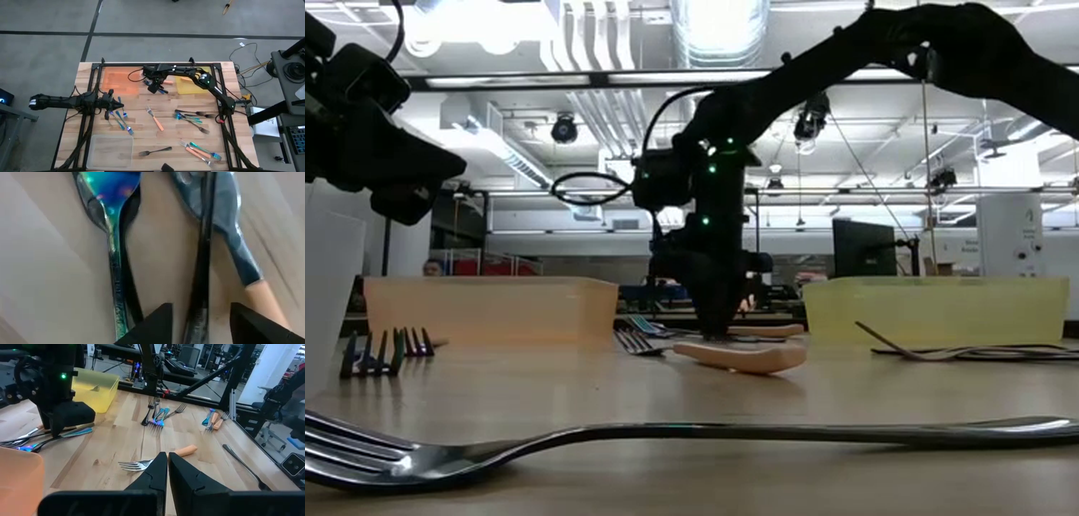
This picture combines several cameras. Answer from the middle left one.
Say whether the arm needs to shift left or right to align with the blue spoon located at (110, 189). Answer: Left.
Compute the up-down displacement of the dark fork located at (202, 255) from the gripper's pointing axis in the gripper's own frame. I need it in metres. Answer: Up: 0.028 m.
Which vertical way does the arm shift, in its camera's picture, to aim straight at the blue spoon located at (110, 189)? Answer: Up.
How far is the dark fork located at (202, 255) laterally from where the fingertips are, in metres? Answer: Left: 0.003 m.
